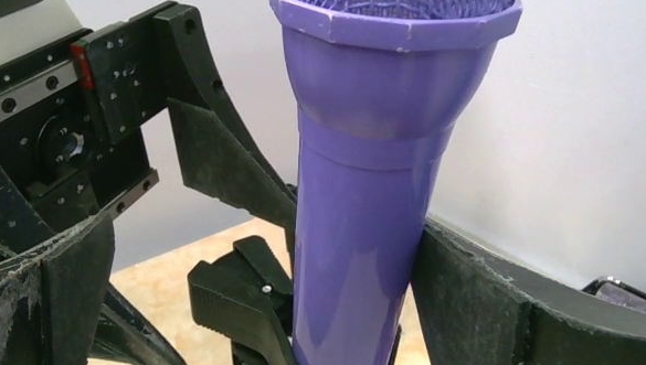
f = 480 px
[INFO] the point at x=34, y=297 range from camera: 9 cm
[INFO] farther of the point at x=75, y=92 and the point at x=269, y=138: the point at x=269, y=138
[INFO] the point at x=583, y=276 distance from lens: 64 cm
